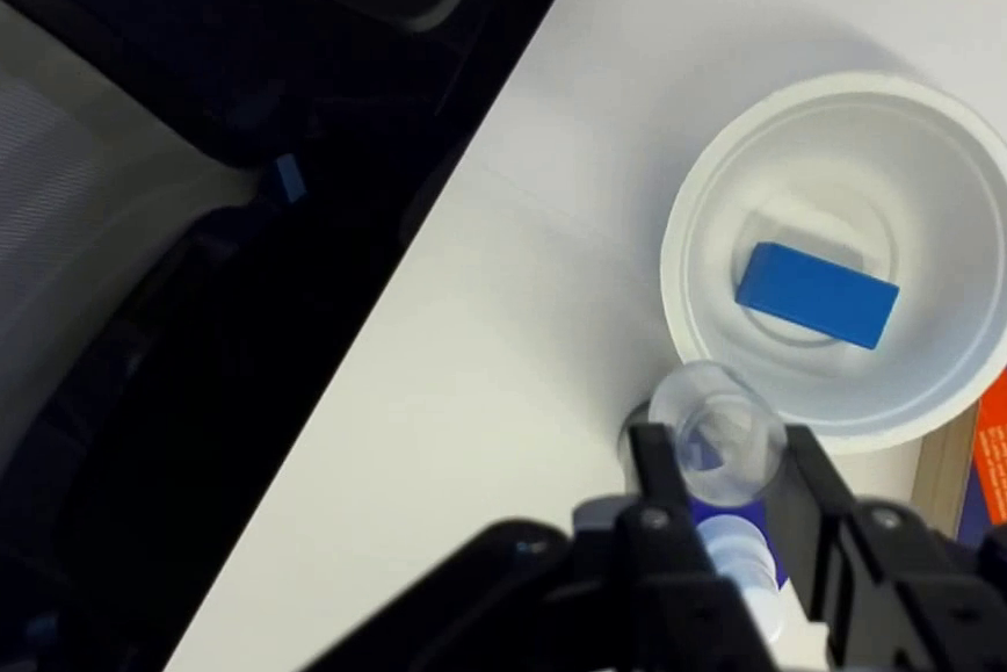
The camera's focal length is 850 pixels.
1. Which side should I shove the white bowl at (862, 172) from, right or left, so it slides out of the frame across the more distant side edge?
Right
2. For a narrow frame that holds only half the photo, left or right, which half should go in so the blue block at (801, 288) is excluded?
Left
